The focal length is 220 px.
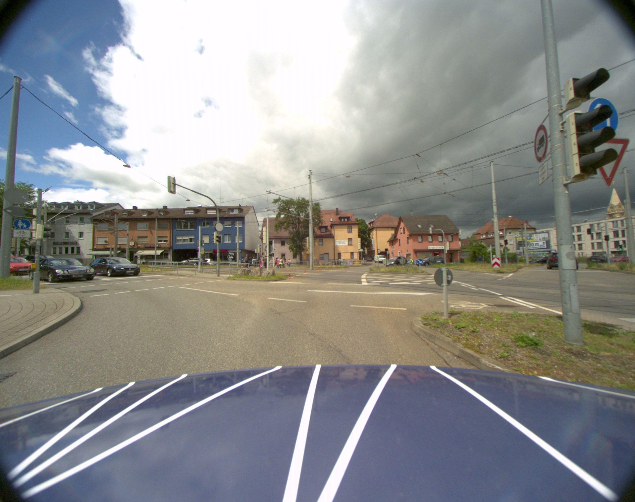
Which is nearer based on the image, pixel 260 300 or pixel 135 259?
pixel 260 300

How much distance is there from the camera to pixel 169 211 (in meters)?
47.8

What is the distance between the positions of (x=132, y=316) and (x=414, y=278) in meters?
14.8

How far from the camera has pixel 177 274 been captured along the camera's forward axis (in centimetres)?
1766

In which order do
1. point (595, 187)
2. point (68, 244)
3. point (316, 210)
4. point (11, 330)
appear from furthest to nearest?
point (68, 244) → point (316, 210) → point (11, 330) → point (595, 187)

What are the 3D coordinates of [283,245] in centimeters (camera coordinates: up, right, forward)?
(169, -707, 4517)

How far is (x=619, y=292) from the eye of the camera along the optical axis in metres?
9.05

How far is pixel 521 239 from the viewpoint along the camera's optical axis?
53302mm

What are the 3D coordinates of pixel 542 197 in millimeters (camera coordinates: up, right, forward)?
(915, 3672, 3664)

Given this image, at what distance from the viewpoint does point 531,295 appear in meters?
8.73

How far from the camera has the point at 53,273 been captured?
12.8 meters

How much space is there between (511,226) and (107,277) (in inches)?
3708

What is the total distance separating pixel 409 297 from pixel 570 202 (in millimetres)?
6270

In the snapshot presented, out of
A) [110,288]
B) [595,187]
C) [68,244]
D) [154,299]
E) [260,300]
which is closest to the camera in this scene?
[595,187]

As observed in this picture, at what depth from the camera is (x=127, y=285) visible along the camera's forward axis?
1280 cm

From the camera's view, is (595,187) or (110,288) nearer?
(595,187)

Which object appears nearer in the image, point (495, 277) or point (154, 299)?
point (154, 299)

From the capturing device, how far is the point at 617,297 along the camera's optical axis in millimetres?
7997

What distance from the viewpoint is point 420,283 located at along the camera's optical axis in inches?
492

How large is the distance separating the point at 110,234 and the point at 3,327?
172ft

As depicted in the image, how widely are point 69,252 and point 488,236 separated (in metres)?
115

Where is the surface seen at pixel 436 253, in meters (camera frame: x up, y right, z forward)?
(-0.06, 24.21, 45.83)

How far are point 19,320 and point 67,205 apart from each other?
6075cm
